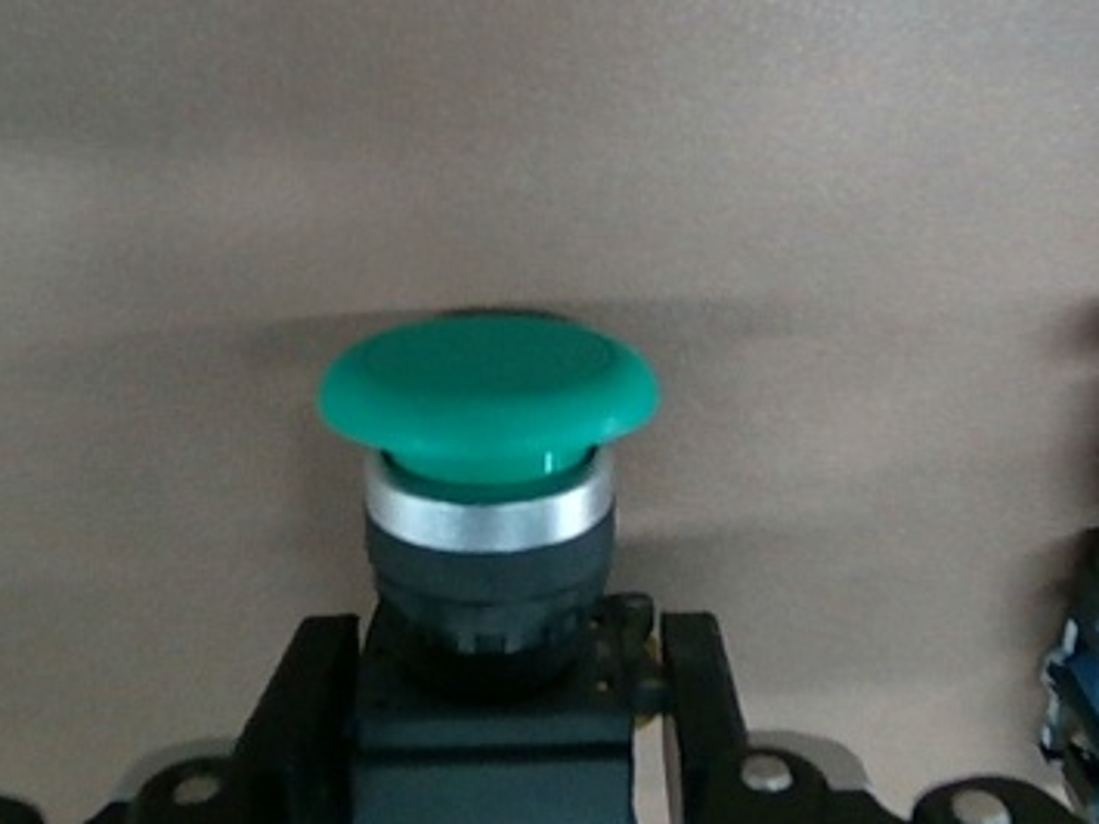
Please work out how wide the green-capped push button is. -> 1.4 inches, roughly.
